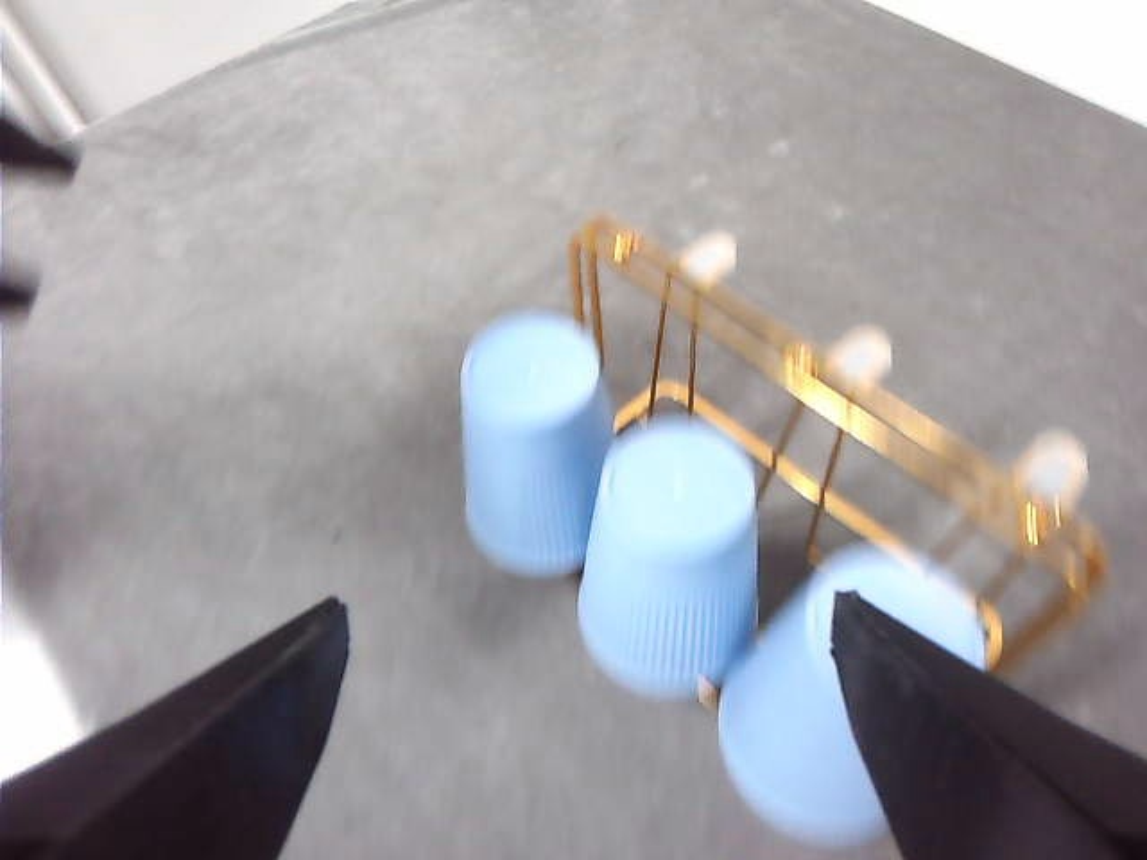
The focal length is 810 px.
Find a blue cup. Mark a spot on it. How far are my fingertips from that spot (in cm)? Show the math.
Where the fingertips would meet: pixel (594, 621), depth ≈ 12.3 cm
Blue cup: pixel (667, 601), depth ≈ 29.7 cm
Forward = object depth − fingertip depth = 29.7 − 12.3 = 17.4 cm
Right of the fingertips ≈ 2.8 cm
Down from the fingertips ≈ 3.4 cm
Total distance = √(forward² + right² + down²) = √(17.4² + 2.8² + 3.4²) = 17.9 cm
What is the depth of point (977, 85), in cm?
63.6
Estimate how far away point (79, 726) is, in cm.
40.7
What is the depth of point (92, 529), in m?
0.47
